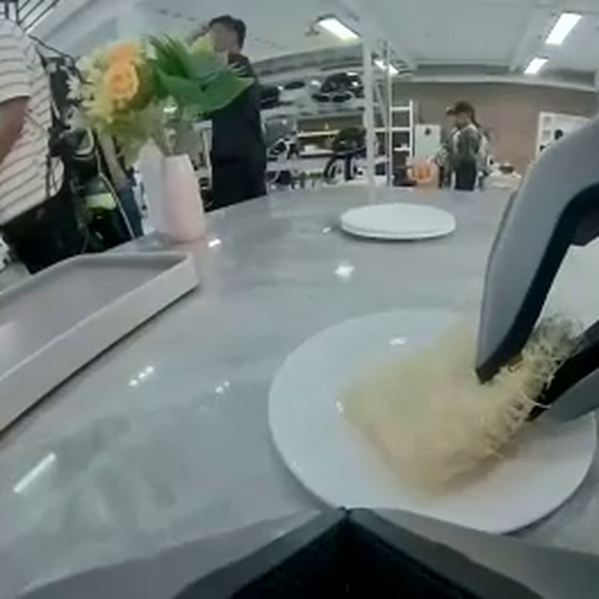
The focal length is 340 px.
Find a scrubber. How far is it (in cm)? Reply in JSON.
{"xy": [431, 422], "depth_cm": 12.4}
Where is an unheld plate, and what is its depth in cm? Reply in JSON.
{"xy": [313, 431], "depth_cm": 15.2}
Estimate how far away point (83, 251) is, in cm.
103.8
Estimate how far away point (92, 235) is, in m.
1.08
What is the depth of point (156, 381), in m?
0.20
